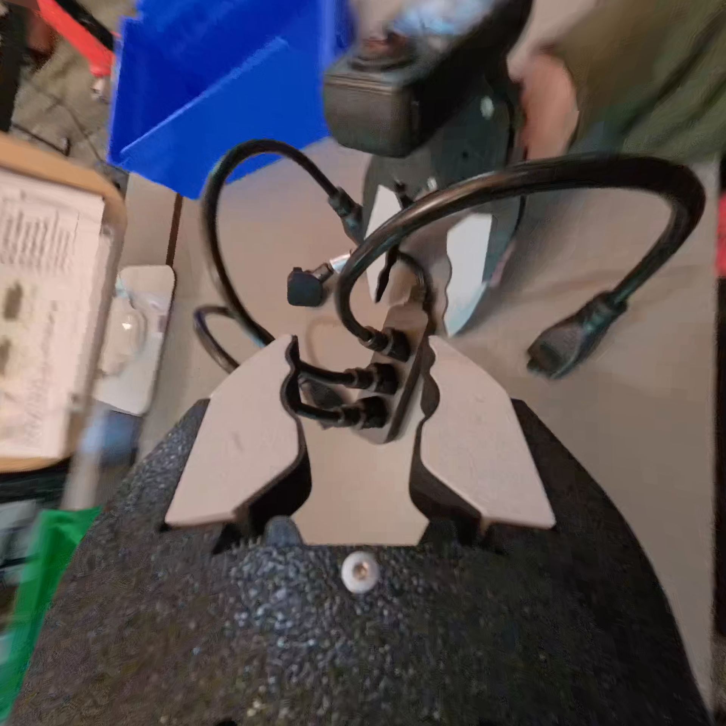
**Question:** How far off is pixel x=287, y=78 from whoever took this picture?
**Answer:** 10.9 inches.

**Question:** Can you tell how far pixel x=83, y=35 is from the camera?
**Answer:** 86.9 inches.

**Question:** distance from camera to pixel x=303, y=227?
**Answer:** 13.8 inches.

**Question:** How far back from the lens is pixel x=375, y=635?
**Answer:** 1.7 inches.

**Question:** Hey, which is nearer the camera, pixel x=27, y=338 or pixel x=8, y=94?
**Answer:** Pixel x=27, y=338.

